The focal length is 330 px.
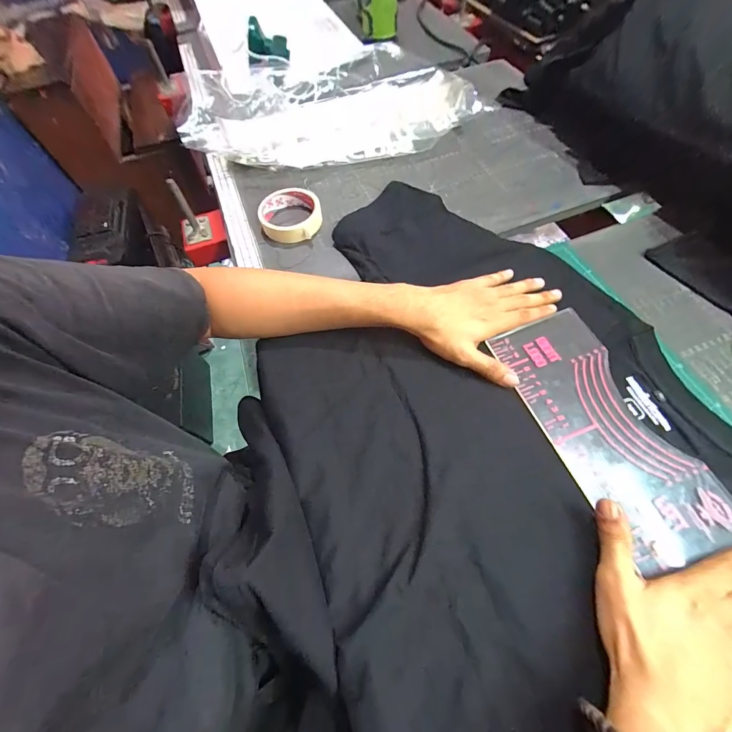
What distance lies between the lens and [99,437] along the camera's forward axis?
241mm

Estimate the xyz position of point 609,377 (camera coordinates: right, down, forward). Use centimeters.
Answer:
(26.5, 1.3, 35.5)

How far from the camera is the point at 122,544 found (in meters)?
0.21

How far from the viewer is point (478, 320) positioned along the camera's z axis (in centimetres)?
35.5

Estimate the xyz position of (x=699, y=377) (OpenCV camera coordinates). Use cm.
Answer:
(36.4, 1.2, 35.6)

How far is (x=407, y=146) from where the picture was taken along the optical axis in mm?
590

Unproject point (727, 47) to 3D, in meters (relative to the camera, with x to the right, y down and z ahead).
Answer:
(0.419, -0.369, 0.378)

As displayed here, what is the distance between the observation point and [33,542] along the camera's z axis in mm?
170

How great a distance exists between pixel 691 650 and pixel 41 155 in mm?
1948

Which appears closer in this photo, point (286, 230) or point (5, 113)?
point (286, 230)

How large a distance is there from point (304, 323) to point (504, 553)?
302 millimetres

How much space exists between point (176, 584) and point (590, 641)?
312mm

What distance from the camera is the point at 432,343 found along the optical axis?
14.10 inches

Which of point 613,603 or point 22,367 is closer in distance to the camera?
point 22,367

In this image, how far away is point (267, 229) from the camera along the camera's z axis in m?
0.47

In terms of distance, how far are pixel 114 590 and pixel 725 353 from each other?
600 millimetres

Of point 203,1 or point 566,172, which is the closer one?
point 566,172

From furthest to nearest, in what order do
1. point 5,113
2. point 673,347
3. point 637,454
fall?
point 5,113
point 673,347
point 637,454

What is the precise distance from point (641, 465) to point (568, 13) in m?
0.93

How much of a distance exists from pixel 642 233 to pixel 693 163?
9.0cm

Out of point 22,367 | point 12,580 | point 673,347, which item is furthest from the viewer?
point 673,347

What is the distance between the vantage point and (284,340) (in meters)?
0.40

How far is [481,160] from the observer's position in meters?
0.53
